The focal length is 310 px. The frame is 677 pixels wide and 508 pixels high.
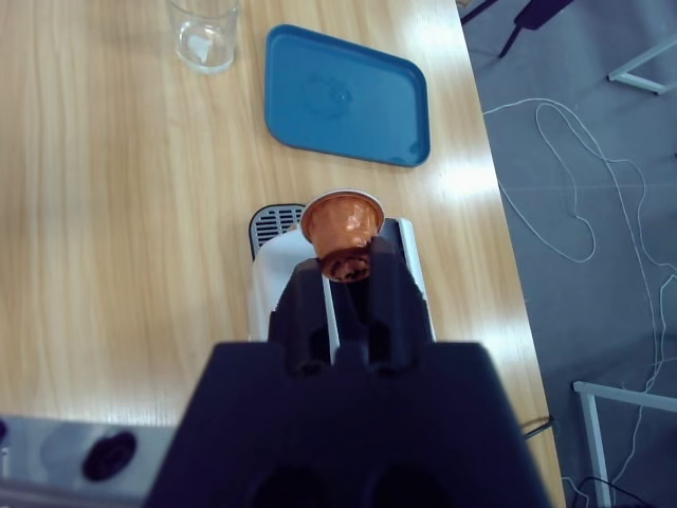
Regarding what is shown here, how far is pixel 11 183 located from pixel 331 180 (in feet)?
1.068

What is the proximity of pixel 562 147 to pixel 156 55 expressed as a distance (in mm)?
2095

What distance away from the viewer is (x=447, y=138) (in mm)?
493

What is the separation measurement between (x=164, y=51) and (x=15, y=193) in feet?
0.717

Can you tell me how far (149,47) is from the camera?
13.81 inches

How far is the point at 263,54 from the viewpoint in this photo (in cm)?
40.0

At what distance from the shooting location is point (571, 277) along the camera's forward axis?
166.7 cm

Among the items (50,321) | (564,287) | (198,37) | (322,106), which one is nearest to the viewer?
(50,321)

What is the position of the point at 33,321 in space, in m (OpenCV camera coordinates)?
(-0.287, 0.048, 0.280)

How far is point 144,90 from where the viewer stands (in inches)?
13.49

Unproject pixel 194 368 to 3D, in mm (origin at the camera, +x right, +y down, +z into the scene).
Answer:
(-157, 102, 322)

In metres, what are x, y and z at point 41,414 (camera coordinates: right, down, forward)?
(-0.275, 0.131, 0.273)

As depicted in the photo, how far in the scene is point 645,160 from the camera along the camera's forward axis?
7.003 feet

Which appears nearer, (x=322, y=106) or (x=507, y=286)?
(x=322, y=106)

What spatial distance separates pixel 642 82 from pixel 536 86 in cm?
120.3

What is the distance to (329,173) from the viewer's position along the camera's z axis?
16.18 inches

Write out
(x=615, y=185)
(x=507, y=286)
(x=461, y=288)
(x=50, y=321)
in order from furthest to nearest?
(x=615, y=185)
(x=507, y=286)
(x=461, y=288)
(x=50, y=321)

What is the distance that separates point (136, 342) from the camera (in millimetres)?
308

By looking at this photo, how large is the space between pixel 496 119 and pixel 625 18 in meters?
2.067

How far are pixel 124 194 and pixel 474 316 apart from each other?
1.519 feet

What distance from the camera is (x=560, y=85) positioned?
6.161ft

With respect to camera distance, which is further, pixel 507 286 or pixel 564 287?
pixel 564 287

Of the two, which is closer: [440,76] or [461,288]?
[461,288]
